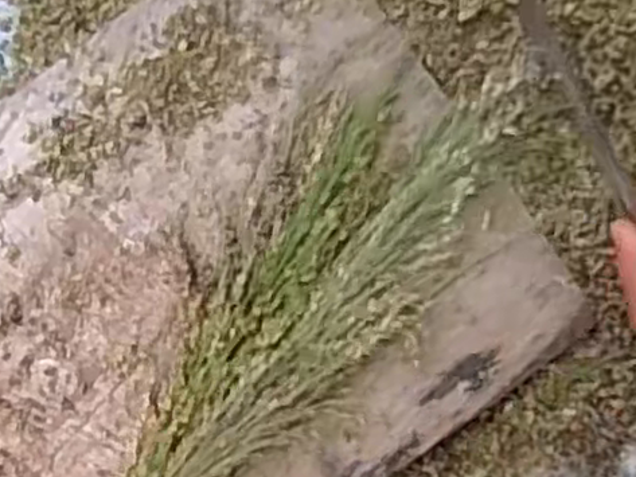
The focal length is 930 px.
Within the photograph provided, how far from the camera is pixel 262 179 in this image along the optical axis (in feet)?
1.745

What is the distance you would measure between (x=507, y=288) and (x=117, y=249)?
222 mm

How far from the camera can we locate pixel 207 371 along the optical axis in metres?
0.488

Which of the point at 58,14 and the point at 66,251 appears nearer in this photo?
the point at 66,251

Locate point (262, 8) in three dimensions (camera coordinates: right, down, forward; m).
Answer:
(-0.033, -0.131, 0.546)

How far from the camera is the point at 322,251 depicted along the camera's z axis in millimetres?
514

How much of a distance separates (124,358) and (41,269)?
7.1 centimetres

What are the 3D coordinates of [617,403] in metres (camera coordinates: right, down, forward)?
(0.178, 0.099, 0.563)

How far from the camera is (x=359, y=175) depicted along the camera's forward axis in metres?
0.526

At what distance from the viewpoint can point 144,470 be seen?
0.479 meters

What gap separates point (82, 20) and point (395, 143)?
214 millimetres

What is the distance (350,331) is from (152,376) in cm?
11.6

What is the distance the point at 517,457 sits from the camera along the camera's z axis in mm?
557

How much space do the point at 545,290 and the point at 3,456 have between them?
322mm

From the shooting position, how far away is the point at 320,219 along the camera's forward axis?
51.5cm

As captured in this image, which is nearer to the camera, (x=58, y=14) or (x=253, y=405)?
(x=253, y=405)

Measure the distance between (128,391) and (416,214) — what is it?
19.0 cm

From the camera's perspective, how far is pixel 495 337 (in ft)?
1.730

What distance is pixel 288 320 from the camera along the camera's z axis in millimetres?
505

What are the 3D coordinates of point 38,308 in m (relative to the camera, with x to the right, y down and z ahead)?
(-0.162, 0.040, 0.526)

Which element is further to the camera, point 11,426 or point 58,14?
point 58,14
